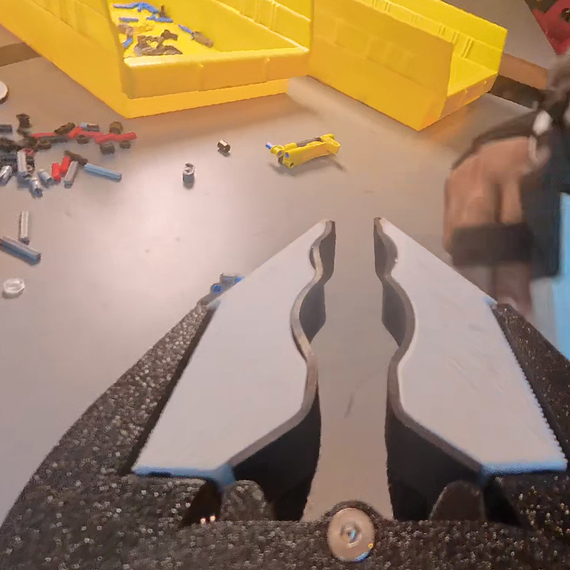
[request] Which sits in front relative to the camera, the grey desk at 89,337 or the surface at 367,80?
1. the grey desk at 89,337
2. the surface at 367,80
[reply] 1
[request] Compute the depth of the surface at 427,22 in camera coordinates.
1. 85.5 centimetres
2. 56.4 centimetres
[reply] 2
[request] Depth check: is the surface at 280,274 in front of the surface at 290,228 from the camera's point of view?
1. Yes
2. No
[reply] 1
[request] Judging by depth only, is the surface at 535,121 nearer to the viewer than the surface at 492,549?
1. No
2. Yes
[reply] 1
[request] Is the gap between the camera and the surface at 97,472 smaller than 20 centimetres?
1. Yes
2. No
[reply] 1
[request] Distance between the grey desk at 89,337 and the surface at 492,549 please
1. 13.0 centimetres
2. 21.1 centimetres
[reply] 2
[request] How far apart are the surface at 97,472 and the surface at 427,22 in real space, point to point?
1. 35.2 centimetres
2. 68.4 centimetres
[reply] 2
[request] Report the point-to-point distance between the surface at 290,228 and the surface at 535,121.
1. 17.2 centimetres
2. 10.7 centimetres
[reply] 1
